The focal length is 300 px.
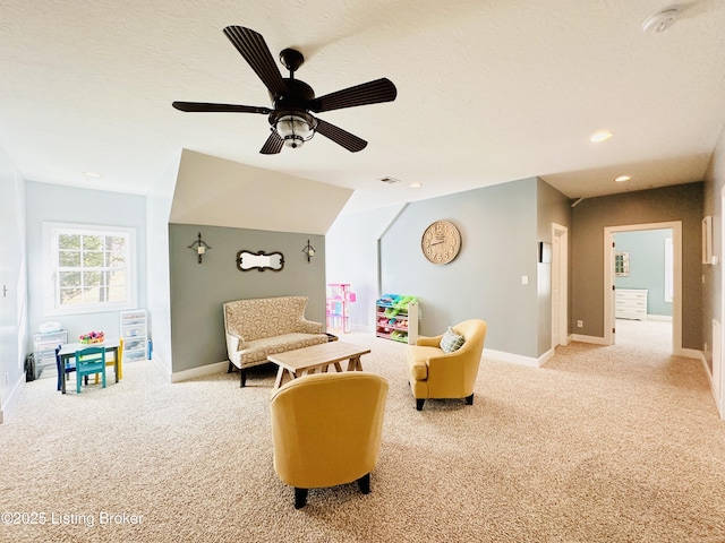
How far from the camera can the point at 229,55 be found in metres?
1.73

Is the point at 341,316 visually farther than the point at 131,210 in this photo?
Yes

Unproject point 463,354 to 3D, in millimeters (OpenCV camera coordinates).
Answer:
(963, 791, 2869)

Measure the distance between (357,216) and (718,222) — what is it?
17.2 feet

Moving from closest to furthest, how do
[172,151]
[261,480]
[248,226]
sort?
[261,480]
[172,151]
[248,226]

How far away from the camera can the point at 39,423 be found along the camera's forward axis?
2686 mm

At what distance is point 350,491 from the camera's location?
185 centimetres

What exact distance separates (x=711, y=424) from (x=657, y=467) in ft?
3.79

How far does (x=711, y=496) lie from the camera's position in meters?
1.79

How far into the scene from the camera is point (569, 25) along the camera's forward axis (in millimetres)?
1531

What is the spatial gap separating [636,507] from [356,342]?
4300mm

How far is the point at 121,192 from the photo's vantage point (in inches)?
188

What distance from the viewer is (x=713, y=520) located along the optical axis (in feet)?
5.31

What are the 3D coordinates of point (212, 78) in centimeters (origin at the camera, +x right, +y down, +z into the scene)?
(-97, -124, 194)

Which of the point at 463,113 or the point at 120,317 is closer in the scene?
the point at 463,113

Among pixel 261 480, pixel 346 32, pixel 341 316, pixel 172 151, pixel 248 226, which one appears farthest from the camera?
pixel 341 316

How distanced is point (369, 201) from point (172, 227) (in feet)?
10.6

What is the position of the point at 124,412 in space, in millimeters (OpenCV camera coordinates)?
(-2302, 1362, 2916)

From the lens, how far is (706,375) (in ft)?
12.3

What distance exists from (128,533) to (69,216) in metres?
4.71

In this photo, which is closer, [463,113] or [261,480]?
[261,480]

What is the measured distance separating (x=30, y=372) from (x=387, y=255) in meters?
5.51

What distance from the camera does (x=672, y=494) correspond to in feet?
5.92
